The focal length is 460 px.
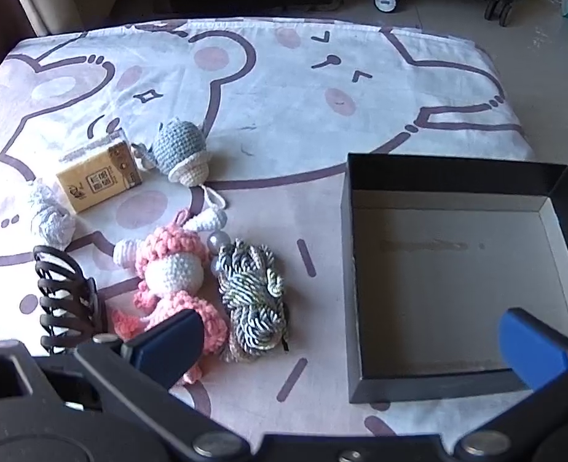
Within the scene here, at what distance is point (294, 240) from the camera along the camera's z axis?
386 millimetres

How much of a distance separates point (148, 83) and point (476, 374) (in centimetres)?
46.9

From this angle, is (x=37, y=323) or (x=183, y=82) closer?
(x=37, y=323)

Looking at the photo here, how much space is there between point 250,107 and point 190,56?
13.1 centimetres

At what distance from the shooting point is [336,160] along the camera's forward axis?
1.429ft

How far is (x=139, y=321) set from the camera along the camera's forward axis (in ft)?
1.121

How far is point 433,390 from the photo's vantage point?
0.278 m

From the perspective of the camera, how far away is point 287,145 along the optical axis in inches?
17.72

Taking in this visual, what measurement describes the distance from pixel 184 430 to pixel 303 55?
533mm

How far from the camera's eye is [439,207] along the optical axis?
15.48 inches

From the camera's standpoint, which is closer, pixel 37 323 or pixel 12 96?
pixel 37 323

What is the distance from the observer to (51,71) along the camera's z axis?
0.551m

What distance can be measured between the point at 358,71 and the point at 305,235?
0.242 meters

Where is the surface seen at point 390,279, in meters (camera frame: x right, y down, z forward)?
(0.085, 0.040, 0.361)

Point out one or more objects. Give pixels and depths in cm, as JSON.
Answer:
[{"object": "doll", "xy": [171, 283], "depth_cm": 32.8}, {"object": "empty black box", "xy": [469, 265], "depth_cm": 36.6}]

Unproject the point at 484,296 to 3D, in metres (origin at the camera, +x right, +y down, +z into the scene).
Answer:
(0.162, 0.056, 0.349)

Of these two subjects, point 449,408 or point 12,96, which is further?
point 12,96

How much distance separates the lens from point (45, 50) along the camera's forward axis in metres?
0.573
